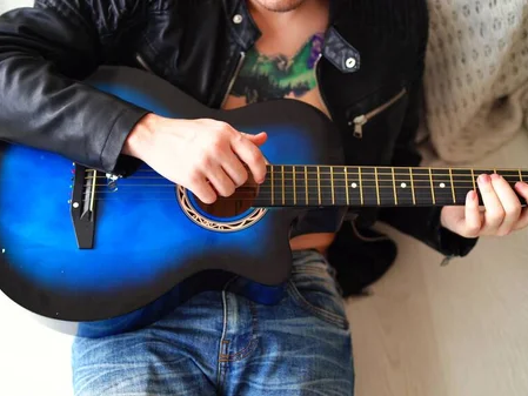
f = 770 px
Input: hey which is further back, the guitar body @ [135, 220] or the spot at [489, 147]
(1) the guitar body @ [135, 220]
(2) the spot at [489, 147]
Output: 2
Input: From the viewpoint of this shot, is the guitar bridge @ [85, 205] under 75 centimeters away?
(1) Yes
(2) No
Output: 2
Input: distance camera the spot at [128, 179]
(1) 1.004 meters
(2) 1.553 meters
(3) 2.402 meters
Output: 1
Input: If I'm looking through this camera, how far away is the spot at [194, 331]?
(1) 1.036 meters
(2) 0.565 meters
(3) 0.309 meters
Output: 1
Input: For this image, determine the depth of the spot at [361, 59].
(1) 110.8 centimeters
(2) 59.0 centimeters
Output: 1
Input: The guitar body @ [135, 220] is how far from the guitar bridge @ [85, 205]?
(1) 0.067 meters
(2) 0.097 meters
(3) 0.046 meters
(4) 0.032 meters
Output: 1
